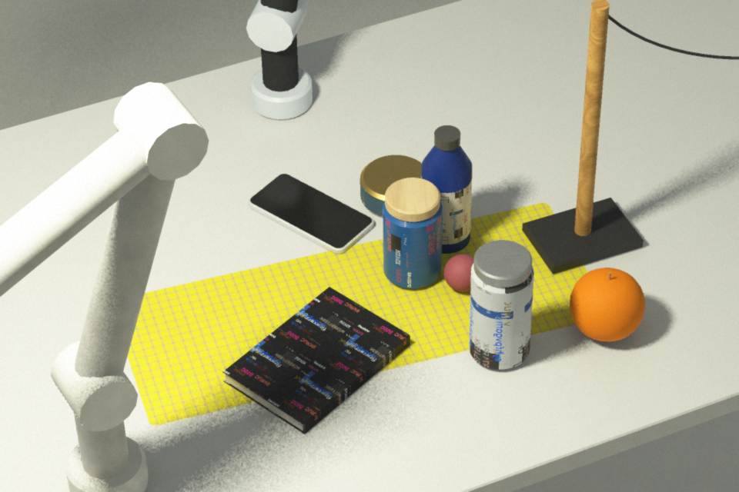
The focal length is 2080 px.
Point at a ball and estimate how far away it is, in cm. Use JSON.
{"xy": [459, 272], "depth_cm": 236.5}
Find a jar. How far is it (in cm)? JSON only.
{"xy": [412, 233], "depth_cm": 233.1}
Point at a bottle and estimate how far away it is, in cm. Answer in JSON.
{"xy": [451, 186], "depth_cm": 236.9}
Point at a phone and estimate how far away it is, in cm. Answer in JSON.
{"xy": [311, 213], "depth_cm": 248.3}
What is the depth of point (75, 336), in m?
2.349
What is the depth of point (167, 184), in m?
1.939
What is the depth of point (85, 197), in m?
1.860
